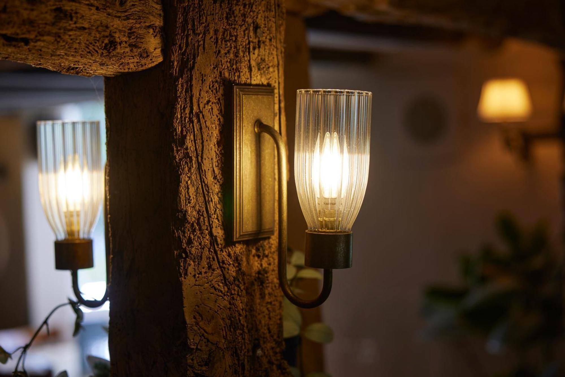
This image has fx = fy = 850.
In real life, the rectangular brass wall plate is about 183 millimetres long.
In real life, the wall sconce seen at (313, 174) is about 254 millimetres long.
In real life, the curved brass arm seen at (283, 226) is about 231 millimetres long.
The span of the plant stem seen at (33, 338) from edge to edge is 4 millimetres.
